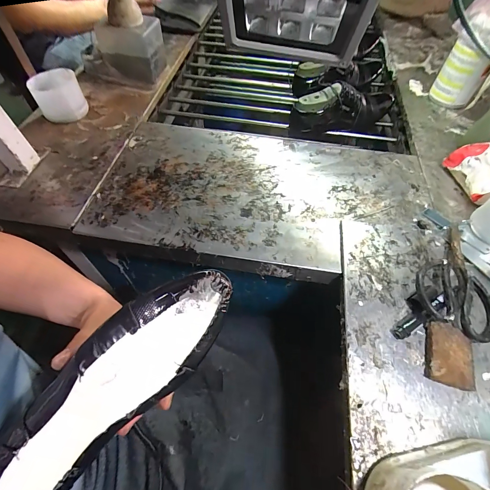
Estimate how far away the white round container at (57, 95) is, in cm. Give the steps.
Edges: (47, 70), (70, 122)
Actual span ≈ 12.0 cm
Apparent span = √((70 − 47)² + (122 − 70)²) = 57 px
Focal length ≈ 280 px
Depth = focal length × actual span ÷ apparent span = 280 × 12.0 ÷ 57 = 58.9 cm
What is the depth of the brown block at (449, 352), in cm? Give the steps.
Edges: (449, 323), (449, 386)
Actual span ≈ 7.6 cm
Apparent span = 386 − 323 = 63 px
Depth = focal length × actual span ÷ apparent span = 280 × 7.6 ÷ 63 = 33.8 cm
